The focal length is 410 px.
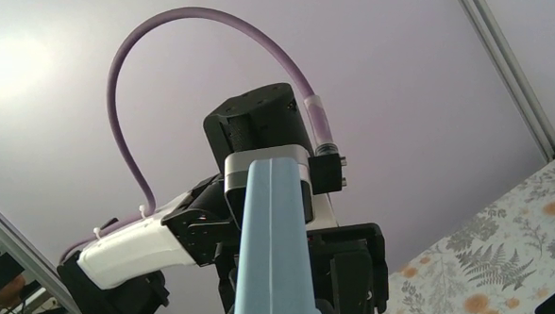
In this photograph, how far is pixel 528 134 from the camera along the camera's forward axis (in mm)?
876

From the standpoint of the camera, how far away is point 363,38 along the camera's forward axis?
808mm

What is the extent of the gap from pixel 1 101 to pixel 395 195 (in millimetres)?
807

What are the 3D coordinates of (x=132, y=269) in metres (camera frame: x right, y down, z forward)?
(-0.155, 0.121, 0.427)

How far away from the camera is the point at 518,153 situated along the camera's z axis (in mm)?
882

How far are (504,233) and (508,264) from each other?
84mm

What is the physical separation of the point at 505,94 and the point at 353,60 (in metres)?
0.34

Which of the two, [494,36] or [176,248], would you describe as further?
[494,36]

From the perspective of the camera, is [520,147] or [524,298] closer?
[524,298]

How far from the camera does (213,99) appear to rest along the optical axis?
0.80 meters

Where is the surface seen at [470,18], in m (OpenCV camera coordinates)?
(0.385, -0.276, 0.820)

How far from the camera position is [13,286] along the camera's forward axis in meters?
0.92

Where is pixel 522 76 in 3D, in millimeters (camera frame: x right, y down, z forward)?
(502, -163, 834)

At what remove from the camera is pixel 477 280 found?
686 millimetres

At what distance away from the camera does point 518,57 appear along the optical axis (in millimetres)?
819

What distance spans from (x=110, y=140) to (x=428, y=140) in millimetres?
651

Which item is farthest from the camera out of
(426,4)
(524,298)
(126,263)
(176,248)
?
(426,4)

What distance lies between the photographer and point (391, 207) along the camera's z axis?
881mm

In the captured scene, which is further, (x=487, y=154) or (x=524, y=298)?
(x=487, y=154)

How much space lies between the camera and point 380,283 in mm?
252

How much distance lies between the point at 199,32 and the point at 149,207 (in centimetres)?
45.2

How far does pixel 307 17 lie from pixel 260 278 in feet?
2.57

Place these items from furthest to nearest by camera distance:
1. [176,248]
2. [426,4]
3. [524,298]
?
[426,4]
[524,298]
[176,248]
